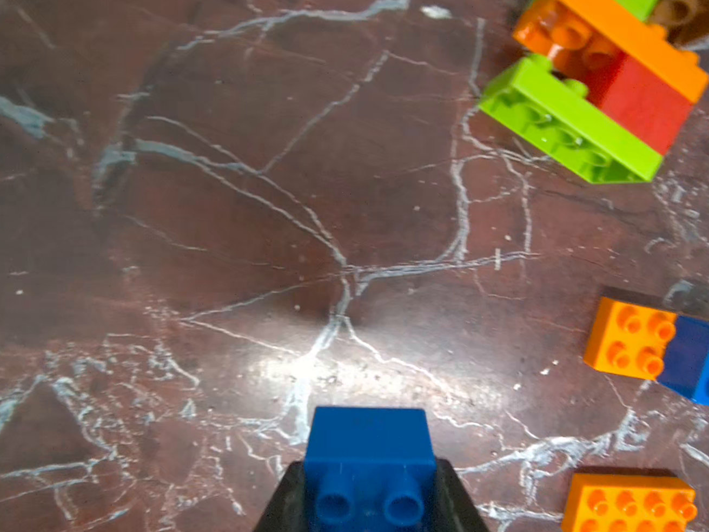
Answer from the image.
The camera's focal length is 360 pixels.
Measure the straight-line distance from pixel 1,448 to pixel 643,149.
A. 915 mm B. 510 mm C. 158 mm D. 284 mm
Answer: D
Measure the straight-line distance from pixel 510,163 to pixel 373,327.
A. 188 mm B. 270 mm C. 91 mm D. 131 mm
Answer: C
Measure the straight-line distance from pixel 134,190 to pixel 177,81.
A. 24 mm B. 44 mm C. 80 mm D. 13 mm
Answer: B
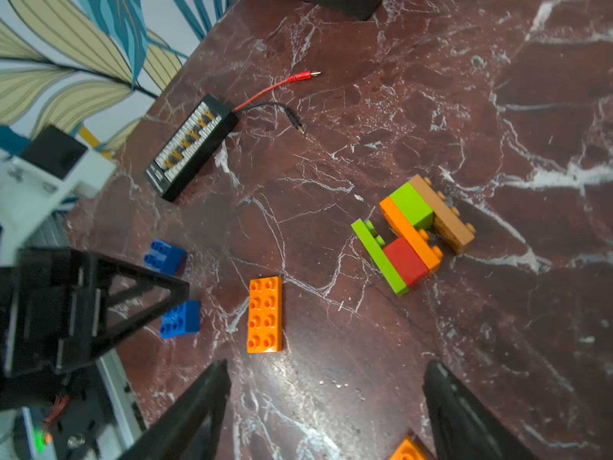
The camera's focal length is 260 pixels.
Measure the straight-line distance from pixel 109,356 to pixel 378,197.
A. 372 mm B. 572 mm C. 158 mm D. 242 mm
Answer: A
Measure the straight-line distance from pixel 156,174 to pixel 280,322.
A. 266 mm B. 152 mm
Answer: A
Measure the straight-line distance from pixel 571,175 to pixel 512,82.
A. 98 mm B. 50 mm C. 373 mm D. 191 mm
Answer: A
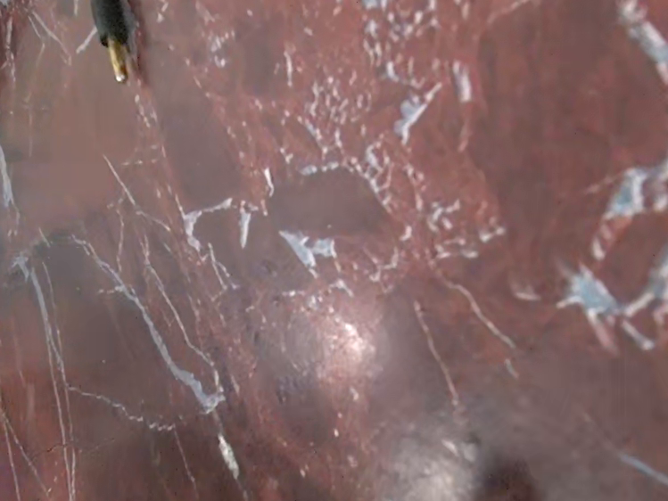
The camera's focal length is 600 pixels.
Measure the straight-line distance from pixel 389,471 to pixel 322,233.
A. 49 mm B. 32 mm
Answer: A
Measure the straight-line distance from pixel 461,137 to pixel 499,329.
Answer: 32 mm
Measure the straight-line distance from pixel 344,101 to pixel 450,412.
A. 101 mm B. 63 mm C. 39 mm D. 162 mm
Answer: B
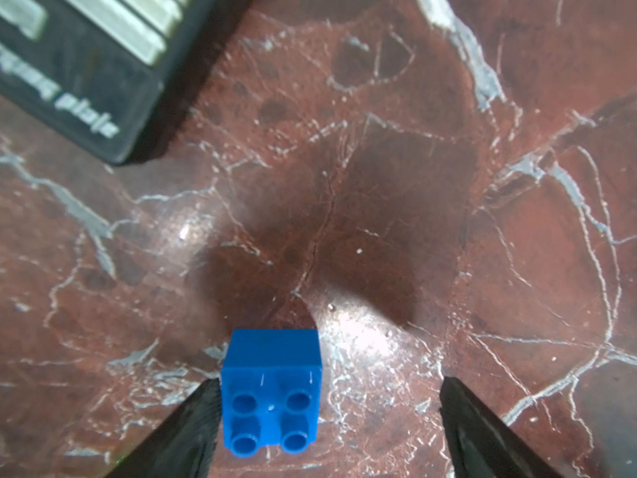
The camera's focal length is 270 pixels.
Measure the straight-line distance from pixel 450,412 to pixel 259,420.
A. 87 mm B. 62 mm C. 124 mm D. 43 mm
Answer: B
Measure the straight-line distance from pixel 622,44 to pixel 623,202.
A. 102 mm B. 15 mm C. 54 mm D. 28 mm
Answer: C
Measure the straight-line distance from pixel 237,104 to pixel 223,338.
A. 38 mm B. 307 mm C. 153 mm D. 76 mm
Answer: D
